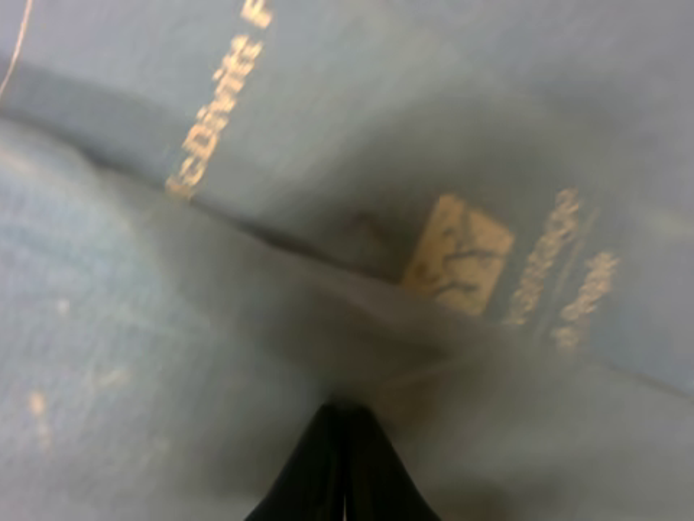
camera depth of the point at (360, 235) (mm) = 98
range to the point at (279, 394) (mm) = 100
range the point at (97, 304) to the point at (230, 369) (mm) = 33
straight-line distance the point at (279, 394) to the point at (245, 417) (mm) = 9
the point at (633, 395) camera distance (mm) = 95
